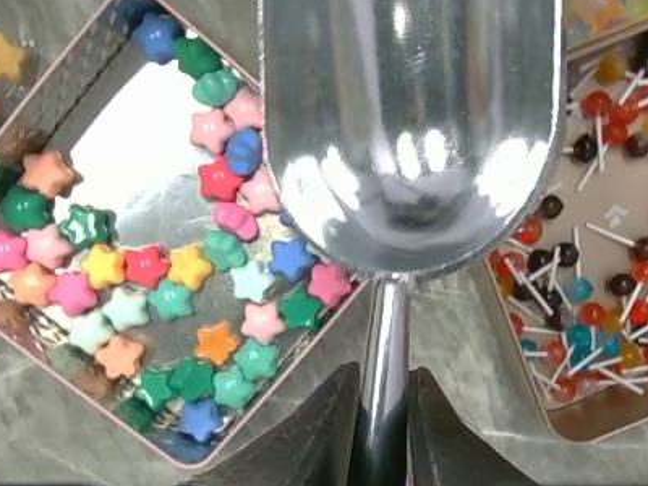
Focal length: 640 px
distance from camera to the bronze rectangular tin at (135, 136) in centimeters? Answer in JSON.
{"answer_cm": 33.5}
what's the side-to-side gap from the fingers to the shiny steel scoop
Answer in centimeters. Answer in JSON. Use signs: + is right.
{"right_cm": 0.6}
In the left-right direction, how far is the bronze rectangular tin from the fingers in centimeters? Answer in JSON. Count right as positive.
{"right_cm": -13.9}
Is the separation between the pastel star-shaped candies and the tool tip below 10 centimetres? Answer in JSON.
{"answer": false}
